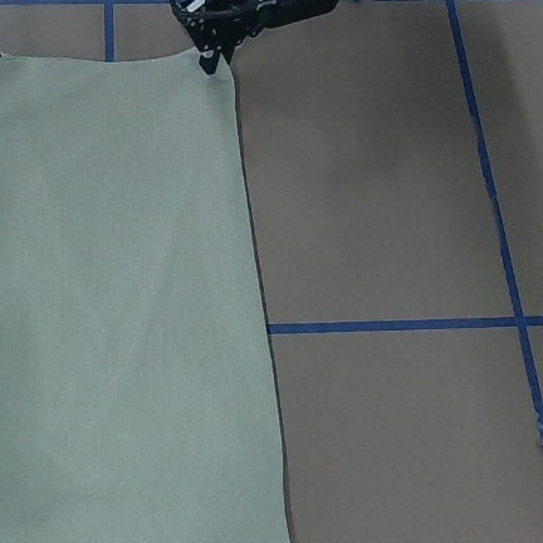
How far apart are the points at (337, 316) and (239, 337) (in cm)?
10.5
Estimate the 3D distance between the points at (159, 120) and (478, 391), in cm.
41.9
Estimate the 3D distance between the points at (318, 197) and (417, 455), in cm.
27.3
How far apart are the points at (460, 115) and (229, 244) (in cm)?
31.8
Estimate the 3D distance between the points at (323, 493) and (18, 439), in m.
0.280
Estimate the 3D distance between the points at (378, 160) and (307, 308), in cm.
19.0
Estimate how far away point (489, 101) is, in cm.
96.6
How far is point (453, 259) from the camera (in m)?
0.881
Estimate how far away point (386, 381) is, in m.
0.827
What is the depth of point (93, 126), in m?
0.920
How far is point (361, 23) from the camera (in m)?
1.008
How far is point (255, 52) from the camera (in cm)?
97.4
